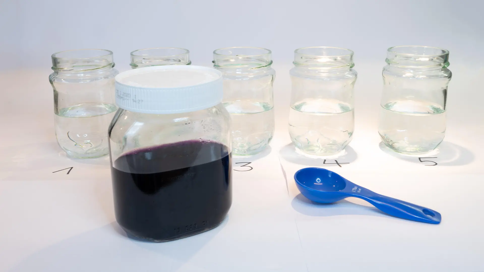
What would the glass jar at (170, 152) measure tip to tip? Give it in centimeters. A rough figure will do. Around 12 cm
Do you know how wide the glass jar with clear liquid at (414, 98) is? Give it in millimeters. Around 62 mm
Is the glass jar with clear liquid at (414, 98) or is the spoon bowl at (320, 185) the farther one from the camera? The glass jar with clear liquid
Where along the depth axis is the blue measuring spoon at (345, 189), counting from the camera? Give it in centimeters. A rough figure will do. Around 57 cm
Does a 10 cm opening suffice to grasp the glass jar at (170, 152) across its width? Yes
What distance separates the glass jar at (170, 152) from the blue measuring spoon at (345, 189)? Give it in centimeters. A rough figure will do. Around 15 cm
